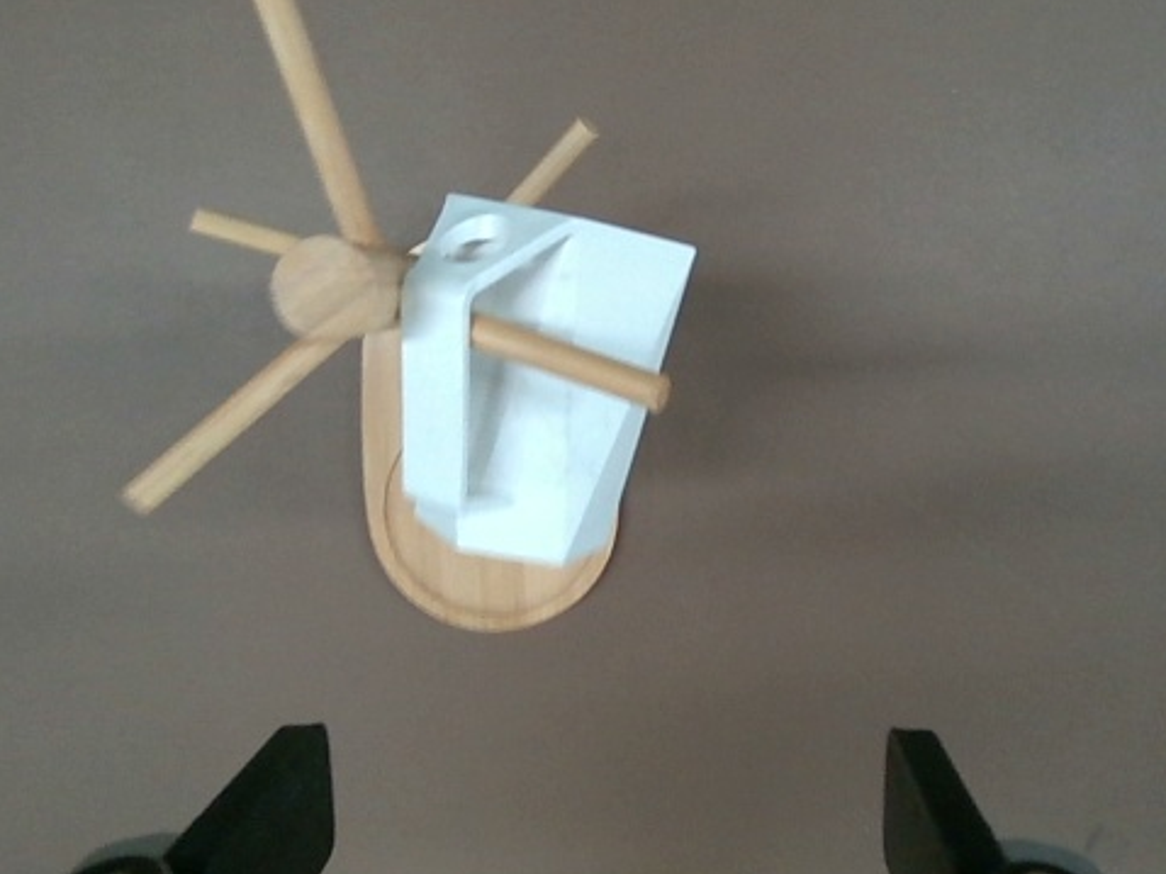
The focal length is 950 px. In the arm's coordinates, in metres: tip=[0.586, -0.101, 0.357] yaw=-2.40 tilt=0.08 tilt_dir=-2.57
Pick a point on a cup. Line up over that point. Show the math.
Cup: pixel (541, 395)
Spot straight below the gripper: (598, 475)
Gap right in the image: about -0.015 m
Gap up in the image: about 0.061 m
Image right, in the arm's axes = (cos(yaw), sin(yaw)) = (cos(-2.40), sin(-2.40)) = (-0.737, -0.675)
Image up, in the arm's axes = (-sin(yaw), cos(yaw)) = (0.675, -0.737)
Move = gap right * image right + gap up * image up = -0.015 * (-0.737, -0.675) + 0.061 * (0.675, -0.737) = (0.052, -0.035) m
Goal = tip + move = (0.586, -0.101) + (0.052, -0.035) = (0.638, -0.136) m
Distance to move = sqrt(0.052^2 + (-0.035)^2) = 0.063 m
Already lined up (within 0.02 m)? 0.063 >= 0.02, so no
